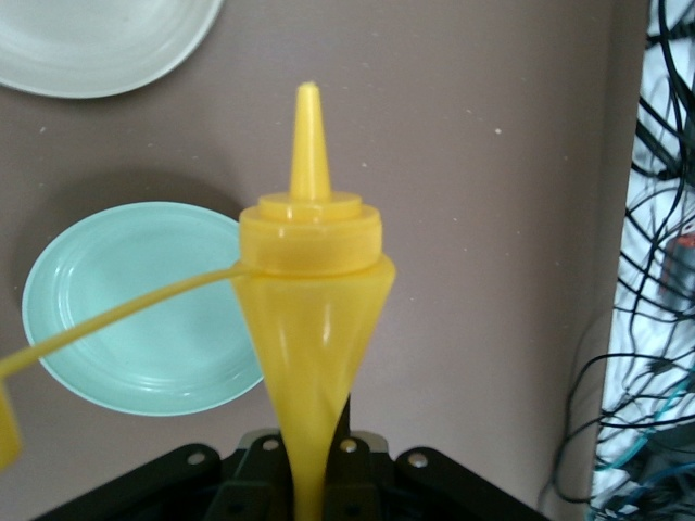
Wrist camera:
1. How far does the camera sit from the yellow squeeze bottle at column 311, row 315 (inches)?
4.4 in.
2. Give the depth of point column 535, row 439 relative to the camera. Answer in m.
0.601 m.
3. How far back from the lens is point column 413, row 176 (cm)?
37.0 cm.
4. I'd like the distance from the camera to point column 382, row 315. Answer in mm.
425 mm.
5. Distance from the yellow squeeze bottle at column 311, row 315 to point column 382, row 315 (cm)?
32.0 cm.
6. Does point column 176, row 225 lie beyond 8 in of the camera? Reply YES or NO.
YES.
